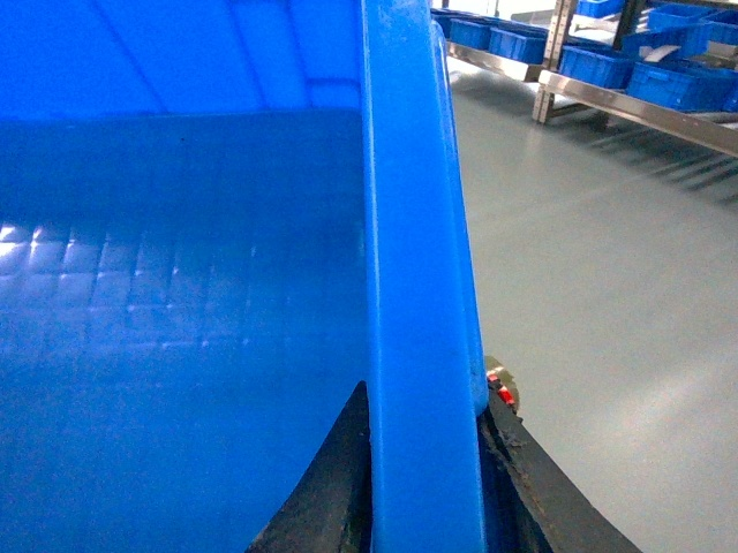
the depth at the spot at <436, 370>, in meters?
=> The spot at <436, 370> sits about 0.07 m away.
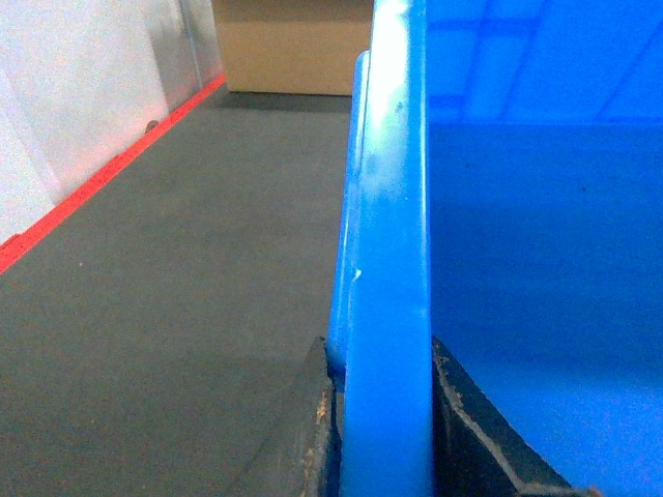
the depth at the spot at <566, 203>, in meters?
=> The spot at <566, 203> sits about 0.27 m away.
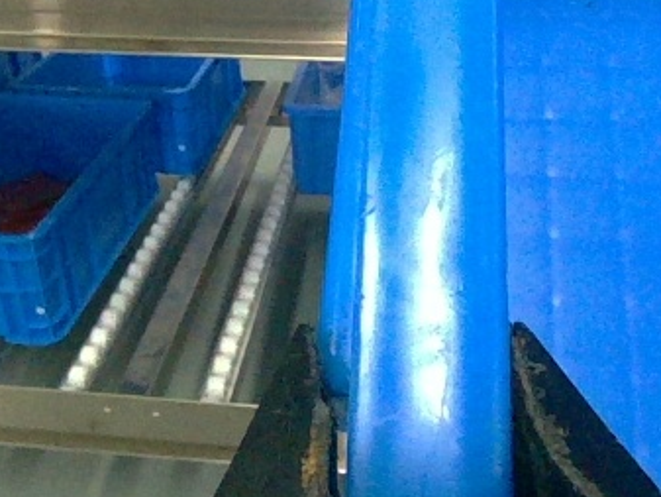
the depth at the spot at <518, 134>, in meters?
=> The spot at <518, 134> sits about 0.24 m away.
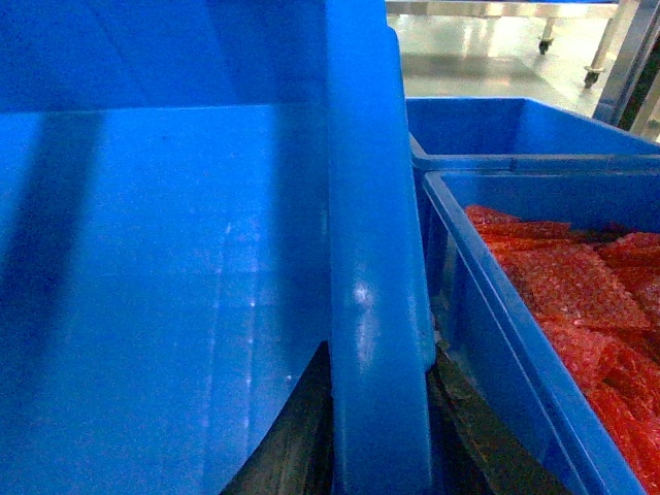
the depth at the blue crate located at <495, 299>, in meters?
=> The blue crate located at <495, 299> sits about 0.28 m away.
